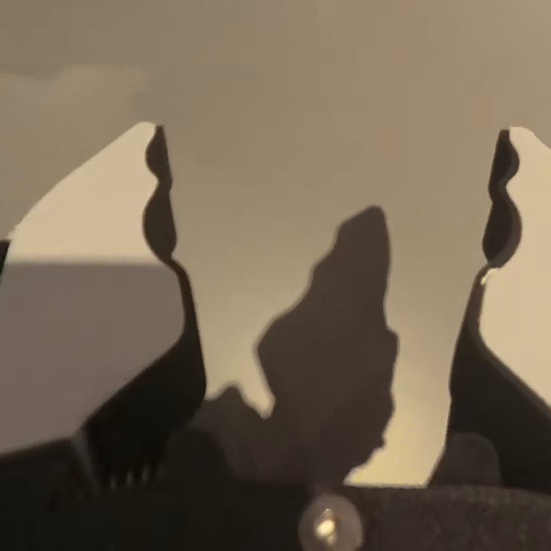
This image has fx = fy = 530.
est. distance the point at x=301, y=384 to the point at x=127, y=530 (centimetres) ... 14
Euclidean the point at x=420, y=324–the point at x=511, y=453 (centimetres) ... 13
the point at x=446, y=349 to the point at x=278, y=51 straight line (centimetres) ... 14
farthest of the point at x=127, y=530 and the point at x=446, y=349 ... point at x=446, y=349
d_depth(the point at x=301, y=384, the point at x=511, y=453) (centimetres) ... 13
